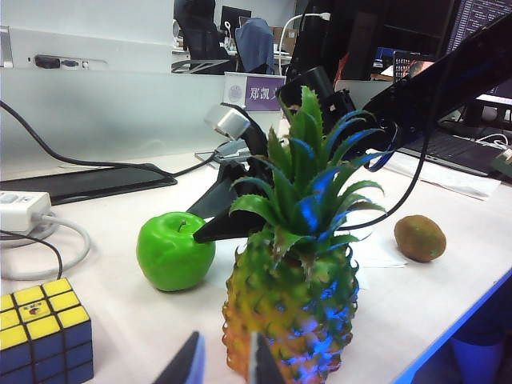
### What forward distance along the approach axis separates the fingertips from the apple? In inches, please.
8.1 inches

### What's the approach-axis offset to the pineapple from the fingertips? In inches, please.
4.5 inches

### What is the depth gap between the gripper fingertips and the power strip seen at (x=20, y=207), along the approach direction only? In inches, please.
11.2 inches

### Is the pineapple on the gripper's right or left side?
right

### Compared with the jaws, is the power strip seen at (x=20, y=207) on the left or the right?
left

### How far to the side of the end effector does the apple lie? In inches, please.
left: 3.0 inches

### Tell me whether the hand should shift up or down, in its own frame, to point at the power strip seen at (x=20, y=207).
down

